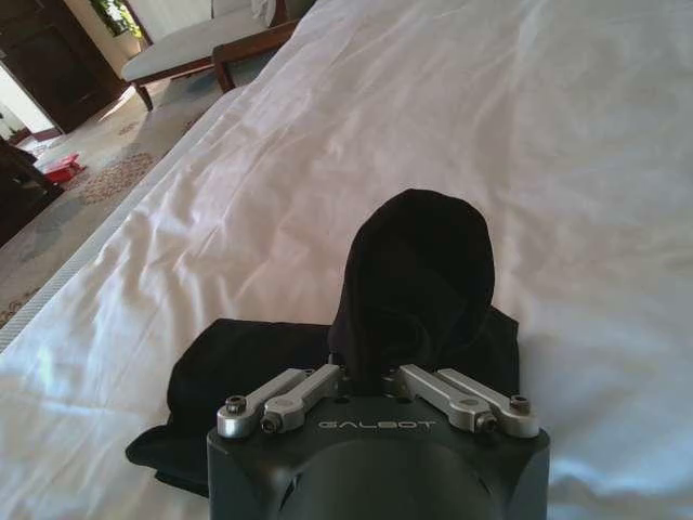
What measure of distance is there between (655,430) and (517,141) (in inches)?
14.13

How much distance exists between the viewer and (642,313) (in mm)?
322

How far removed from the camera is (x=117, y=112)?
4114 millimetres

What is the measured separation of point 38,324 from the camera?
617 millimetres

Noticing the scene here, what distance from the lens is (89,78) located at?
14.307 feet

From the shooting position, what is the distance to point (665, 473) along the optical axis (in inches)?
10.05

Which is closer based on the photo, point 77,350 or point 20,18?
point 77,350

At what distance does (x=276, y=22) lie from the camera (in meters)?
2.770

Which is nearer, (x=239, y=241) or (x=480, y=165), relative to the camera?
(x=480, y=165)

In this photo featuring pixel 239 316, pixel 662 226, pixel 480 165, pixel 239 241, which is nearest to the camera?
pixel 662 226

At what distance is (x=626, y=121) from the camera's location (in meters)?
0.473

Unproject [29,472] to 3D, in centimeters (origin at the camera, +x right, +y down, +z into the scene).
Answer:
(-31.7, 21.3, 42.8)

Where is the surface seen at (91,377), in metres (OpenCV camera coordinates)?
(-0.294, 0.134, 0.495)

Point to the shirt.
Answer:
(417, 282)

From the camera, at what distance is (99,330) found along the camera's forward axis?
0.548m

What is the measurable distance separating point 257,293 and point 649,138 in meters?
0.459

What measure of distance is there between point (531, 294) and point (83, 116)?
5069 mm

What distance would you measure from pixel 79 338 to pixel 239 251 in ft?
0.787
